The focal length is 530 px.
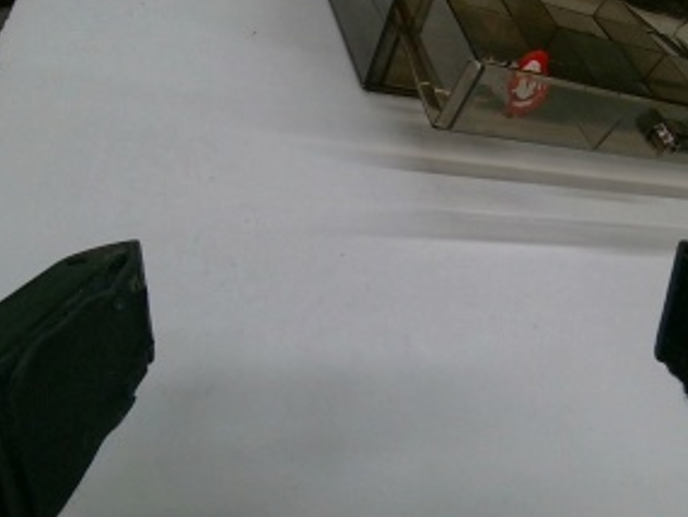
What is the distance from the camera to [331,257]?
183 millimetres

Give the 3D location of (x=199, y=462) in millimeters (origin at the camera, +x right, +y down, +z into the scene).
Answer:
(-34, 49, 127)

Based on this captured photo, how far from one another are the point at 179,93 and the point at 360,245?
0.335ft

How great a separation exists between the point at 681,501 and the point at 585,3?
0.750ft

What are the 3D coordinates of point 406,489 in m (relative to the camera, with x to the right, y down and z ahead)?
(0.017, 0.060, 0.136)

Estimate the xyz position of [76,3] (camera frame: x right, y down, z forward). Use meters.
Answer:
(-0.121, -0.115, 0.241)

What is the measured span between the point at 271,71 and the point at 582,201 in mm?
164

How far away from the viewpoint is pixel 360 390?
152 millimetres

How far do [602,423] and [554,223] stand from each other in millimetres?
96

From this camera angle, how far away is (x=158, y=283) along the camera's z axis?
0.16 metres

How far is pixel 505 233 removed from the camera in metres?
0.22

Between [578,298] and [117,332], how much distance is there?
0.582ft

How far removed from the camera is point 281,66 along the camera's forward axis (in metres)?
0.26

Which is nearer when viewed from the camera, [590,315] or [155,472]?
[155,472]

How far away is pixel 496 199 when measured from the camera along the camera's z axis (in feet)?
0.76

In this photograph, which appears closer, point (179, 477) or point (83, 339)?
point (83, 339)

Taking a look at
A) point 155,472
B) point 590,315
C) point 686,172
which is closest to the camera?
point 155,472

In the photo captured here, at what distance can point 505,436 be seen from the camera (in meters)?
0.15

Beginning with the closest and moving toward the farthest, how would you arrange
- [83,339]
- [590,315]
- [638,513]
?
[83,339]
[638,513]
[590,315]

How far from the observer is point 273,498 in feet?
0.41

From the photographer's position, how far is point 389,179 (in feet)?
0.72

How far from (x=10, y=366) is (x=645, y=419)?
0.19 meters

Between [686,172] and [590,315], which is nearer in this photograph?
[590,315]
